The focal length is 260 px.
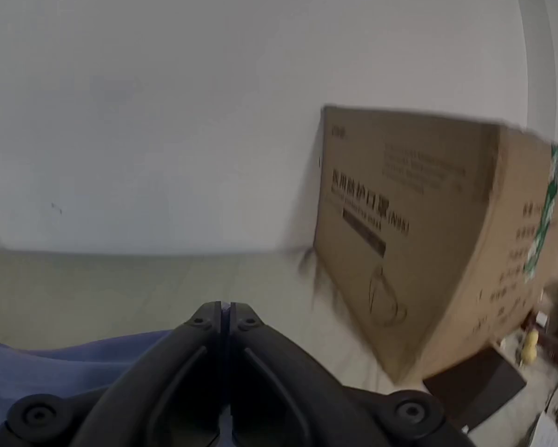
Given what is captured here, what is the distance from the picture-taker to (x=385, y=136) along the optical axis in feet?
1.68

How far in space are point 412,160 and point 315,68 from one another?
48.2cm

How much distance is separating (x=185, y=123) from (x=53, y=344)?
696mm

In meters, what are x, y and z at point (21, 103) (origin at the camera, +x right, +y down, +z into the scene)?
(-0.831, -0.386, 0.513)

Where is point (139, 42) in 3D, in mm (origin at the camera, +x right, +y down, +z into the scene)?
(-385, -526, 569)

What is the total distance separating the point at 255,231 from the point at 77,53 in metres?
0.84

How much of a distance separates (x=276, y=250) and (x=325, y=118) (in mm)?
475

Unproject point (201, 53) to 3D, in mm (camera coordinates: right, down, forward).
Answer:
(-206, -489, 634)

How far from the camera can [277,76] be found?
71.7 cm

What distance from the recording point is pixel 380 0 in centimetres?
67.0

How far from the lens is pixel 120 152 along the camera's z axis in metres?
0.69

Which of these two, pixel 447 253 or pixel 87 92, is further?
pixel 87 92

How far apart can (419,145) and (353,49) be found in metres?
0.53

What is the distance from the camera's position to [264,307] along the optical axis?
0.66m

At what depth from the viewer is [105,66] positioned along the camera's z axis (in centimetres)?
56.8

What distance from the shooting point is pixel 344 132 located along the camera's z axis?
0.69 m

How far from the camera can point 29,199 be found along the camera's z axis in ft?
2.13

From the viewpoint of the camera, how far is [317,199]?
920mm

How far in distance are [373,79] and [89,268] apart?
1133mm

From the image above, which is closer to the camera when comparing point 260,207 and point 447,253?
point 447,253

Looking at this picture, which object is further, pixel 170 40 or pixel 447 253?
pixel 170 40
